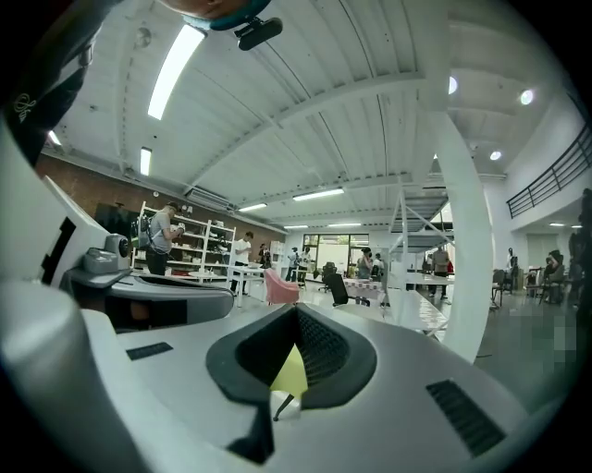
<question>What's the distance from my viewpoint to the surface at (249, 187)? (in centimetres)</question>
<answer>362.1 cm.</answer>
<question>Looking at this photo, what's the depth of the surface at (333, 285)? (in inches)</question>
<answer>65.7 in, roughly.</answer>
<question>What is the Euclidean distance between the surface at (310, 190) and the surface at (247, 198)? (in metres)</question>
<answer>Roughly 2.152 m.</answer>
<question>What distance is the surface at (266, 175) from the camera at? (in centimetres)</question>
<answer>Close to 301.4 cm.</answer>
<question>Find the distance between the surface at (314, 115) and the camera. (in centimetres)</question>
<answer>Approximately 146.2 cm.</answer>
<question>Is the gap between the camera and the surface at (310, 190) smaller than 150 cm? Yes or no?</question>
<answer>no</answer>
